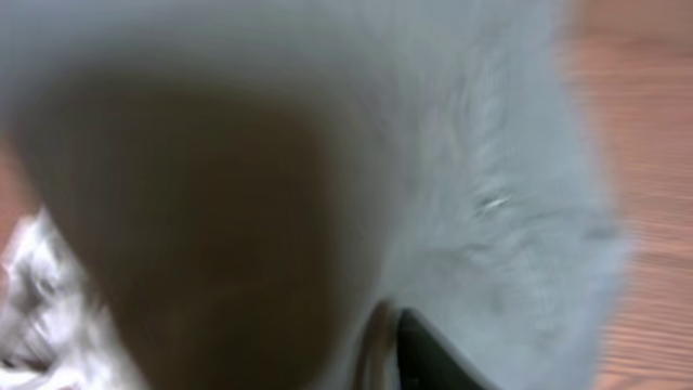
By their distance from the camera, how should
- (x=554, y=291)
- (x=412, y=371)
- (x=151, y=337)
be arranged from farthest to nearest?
(x=554, y=291), (x=151, y=337), (x=412, y=371)

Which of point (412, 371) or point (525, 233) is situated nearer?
point (412, 371)

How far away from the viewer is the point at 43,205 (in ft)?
0.83

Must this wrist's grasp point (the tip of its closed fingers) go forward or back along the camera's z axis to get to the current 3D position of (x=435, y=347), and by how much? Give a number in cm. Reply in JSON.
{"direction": "back", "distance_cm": 2.7}

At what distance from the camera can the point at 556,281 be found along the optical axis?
0.27 meters

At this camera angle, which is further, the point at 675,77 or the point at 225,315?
the point at 675,77

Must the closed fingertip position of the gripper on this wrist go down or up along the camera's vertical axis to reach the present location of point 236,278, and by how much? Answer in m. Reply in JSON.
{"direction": "down", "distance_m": 0.027}

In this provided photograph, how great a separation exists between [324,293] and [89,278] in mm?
165

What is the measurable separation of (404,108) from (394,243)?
105 millimetres

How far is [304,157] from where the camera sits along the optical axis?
0.891 feet

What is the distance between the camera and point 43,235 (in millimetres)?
245

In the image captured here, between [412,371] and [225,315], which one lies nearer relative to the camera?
[412,371]

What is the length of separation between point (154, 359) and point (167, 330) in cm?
2.0

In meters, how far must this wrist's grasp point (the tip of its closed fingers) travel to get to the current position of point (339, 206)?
0.18

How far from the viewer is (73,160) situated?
10.15 inches

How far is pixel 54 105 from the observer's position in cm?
26.2

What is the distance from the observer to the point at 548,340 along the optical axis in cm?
25.9

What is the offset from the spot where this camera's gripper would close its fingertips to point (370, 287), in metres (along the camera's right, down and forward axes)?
(0.018, 0.035, 0.172)

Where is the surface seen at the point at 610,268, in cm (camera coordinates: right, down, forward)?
(20.1, 5.5, 26.6)

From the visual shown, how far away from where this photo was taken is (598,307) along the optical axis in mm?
263

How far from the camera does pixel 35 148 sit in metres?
0.26

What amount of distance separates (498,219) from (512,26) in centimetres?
15.4

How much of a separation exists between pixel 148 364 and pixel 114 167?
0.14 m

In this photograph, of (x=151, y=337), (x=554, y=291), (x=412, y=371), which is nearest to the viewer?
(x=412, y=371)

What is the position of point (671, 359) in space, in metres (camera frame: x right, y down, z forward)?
(0.241, 0.121, 0.259)

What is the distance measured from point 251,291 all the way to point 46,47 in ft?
0.80

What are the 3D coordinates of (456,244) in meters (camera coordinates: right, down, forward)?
(0.083, 0.037, 0.268)
